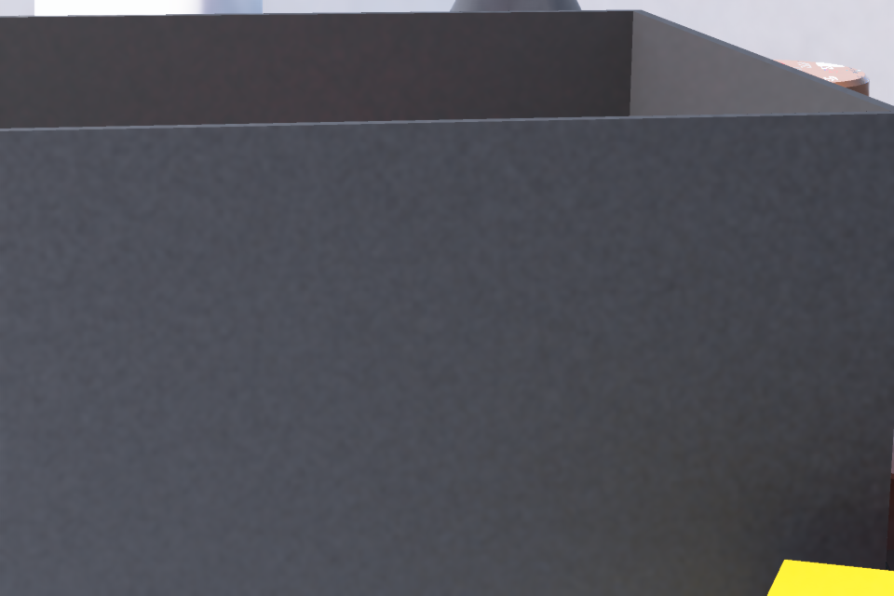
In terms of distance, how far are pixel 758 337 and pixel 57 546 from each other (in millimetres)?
211

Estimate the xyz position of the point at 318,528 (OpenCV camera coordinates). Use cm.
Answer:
(-3.7, 6.6, 72.1)

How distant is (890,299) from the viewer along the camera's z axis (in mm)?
746

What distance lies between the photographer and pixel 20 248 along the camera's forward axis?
683mm

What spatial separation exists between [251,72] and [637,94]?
0.149 m

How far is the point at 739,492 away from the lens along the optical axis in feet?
2.458

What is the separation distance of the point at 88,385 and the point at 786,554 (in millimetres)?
216

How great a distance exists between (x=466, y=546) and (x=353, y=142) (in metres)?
0.124

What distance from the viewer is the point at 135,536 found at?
709mm

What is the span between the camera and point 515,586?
0.739 metres

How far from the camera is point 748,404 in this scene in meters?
0.743

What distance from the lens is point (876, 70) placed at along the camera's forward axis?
470.9 cm

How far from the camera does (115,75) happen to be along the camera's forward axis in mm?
935

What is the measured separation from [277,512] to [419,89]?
286 millimetres

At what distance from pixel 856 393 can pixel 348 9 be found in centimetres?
420.6

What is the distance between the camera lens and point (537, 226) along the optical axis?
716mm

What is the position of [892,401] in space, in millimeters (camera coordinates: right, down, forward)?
(133, 31, 754)

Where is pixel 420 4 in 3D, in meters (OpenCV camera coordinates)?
(-0.053, -0.589, 5.070)
